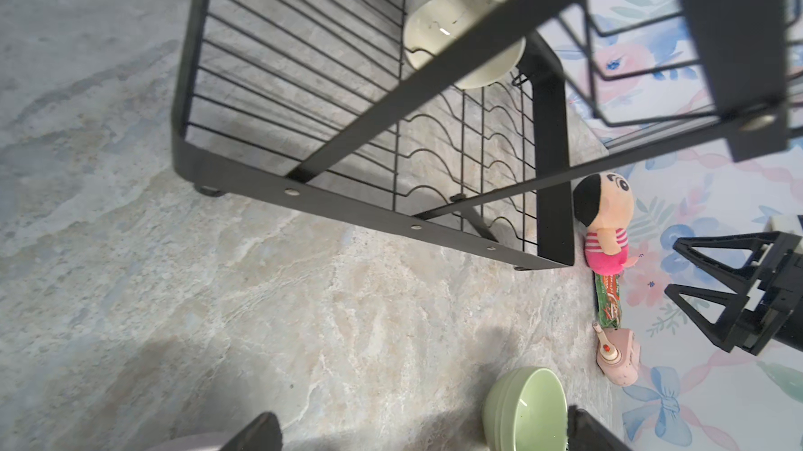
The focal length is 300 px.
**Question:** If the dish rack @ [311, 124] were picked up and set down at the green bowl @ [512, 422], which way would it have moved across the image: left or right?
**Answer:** Right

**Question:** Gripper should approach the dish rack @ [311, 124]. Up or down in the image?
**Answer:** Up

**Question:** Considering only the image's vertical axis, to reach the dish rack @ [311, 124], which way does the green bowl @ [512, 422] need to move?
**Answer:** Up

